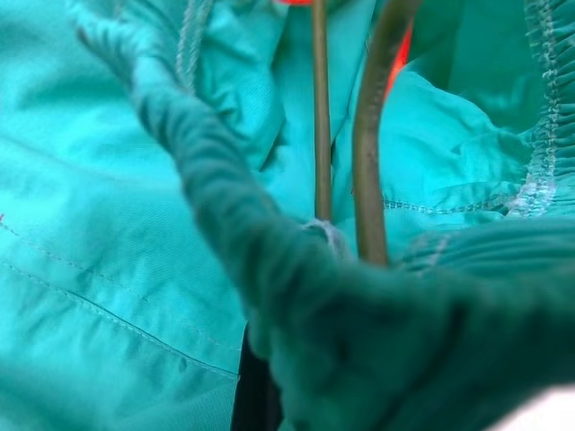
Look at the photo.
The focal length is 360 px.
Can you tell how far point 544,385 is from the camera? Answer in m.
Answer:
0.093 m.
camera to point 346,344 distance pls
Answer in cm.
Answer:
8.1 cm.
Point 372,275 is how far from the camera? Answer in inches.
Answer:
3.3 in.
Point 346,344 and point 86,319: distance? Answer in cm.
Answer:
7.2 cm.
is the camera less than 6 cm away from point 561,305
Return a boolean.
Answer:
False
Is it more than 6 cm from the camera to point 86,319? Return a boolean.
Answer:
True
